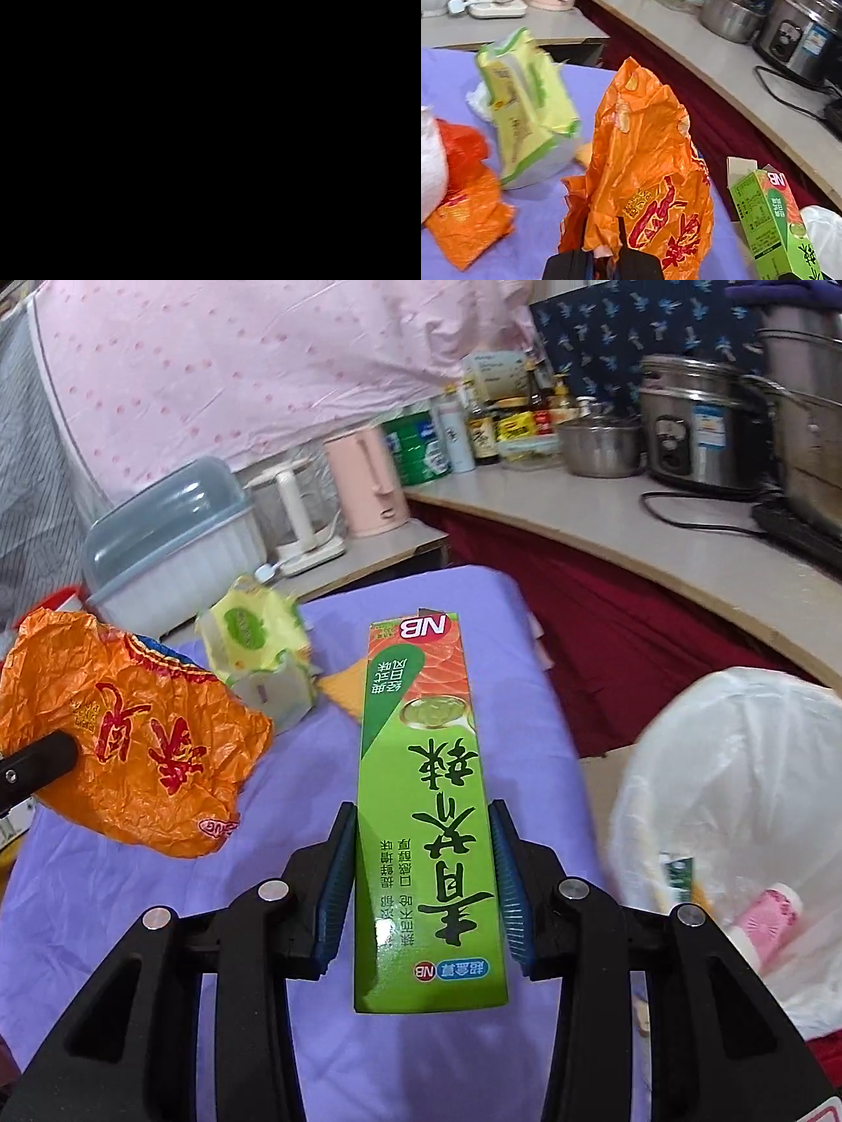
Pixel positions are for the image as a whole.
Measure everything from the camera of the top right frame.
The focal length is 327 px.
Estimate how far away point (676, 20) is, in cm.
84.0
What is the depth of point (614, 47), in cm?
87.7
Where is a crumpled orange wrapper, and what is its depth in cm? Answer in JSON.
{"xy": [650, 175], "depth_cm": 12.7}
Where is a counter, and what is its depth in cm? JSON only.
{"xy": [735, 74], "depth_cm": 65.3}
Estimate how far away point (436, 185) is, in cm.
24.2
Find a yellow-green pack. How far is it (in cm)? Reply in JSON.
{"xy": [523, 111], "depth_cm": 28.5}
